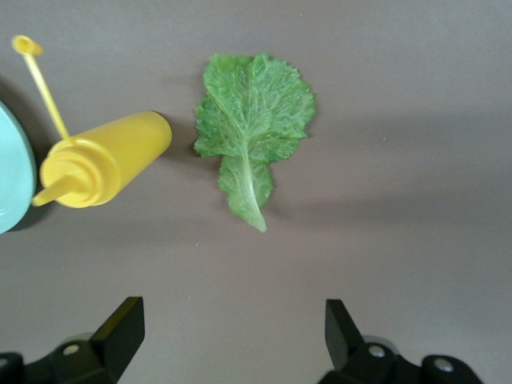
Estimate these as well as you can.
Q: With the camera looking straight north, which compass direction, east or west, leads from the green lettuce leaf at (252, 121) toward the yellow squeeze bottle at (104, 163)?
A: west
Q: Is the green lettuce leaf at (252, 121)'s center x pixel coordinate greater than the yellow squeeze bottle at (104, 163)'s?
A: yes
